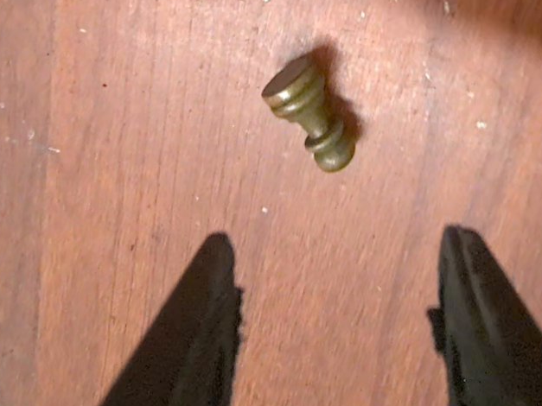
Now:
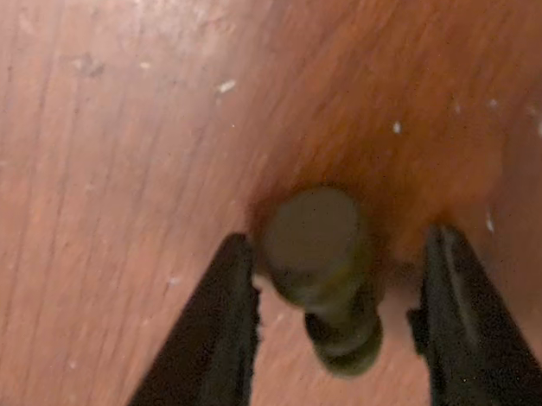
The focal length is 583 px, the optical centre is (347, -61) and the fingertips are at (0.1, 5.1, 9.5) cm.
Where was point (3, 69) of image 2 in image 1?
[152, 1]
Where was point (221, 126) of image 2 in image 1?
[267, 24]
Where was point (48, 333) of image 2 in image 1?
[182, 175]
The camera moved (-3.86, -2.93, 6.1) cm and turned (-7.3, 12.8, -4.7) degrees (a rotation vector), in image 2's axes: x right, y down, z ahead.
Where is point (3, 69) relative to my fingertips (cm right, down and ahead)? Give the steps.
Match in image 1: (152, 1)
Lens distortion: small
With the camera's turn undone = (152, 1) rotated by (7.3, -12.8, 4.7) degrees = (-8, -95)
Parallax in y = -95 - 69 = -164 px
Pixels from centre = -95 - (-61) = -34 px
Depth = (focal length * move down - pixels from centre * move ahead) / parallax = (583 * (-2.93) - (-34) * 6.1) / (-164) = (-1708.19 - (-207.4)) / (-164) = -1500.79 / (-164) = 9.2 cm
Right of the camera = (x - centre x) * depth / focal length = (3 - 347) * 9.2 / 583 = -5.4 cm
Down from the camera = (y - centre y) * depth / focal length = (69 - (-61)) * 9.2 / 583 = 2.1 cm
Offset = (right, down, depth) - fingertips = (-5.4, 2.1, 9.2) - (0.1, 5.1, 9.5) = (-5.5, -3.0, -0.3) cm
Between the fingers? no
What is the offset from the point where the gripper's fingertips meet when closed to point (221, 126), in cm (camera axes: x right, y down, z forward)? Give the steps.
Match in image 1: (267, 24)
Lens distortion: small
With the camera's turn undone = (267, 24) rotated by (7.3, -12.8, 4.7) degrees = (125, -61)
Parallax in y = -61 - 126 = -187 px
Pixels from centre = -61 - (-61) = 0 px
Depth = (focal length * move down - pixels from centre * move ahead) / parallax = (583 * (-2.93) - 0 * 6.1) / (-187) = (-1708.19 - 0) / (-187) = -1708.19 / (-187) = 9.1 cm
Right of the camera: about -2.0 cm
Down from the camera: about 2.7 cm
Offset = (right, down, depth) - fingertips = (-2.0, 2.7, 9.1) - (0.1, 5.1, 9.5) = (-2.1, -2.4, -0.4) cm
Between the fingers? no
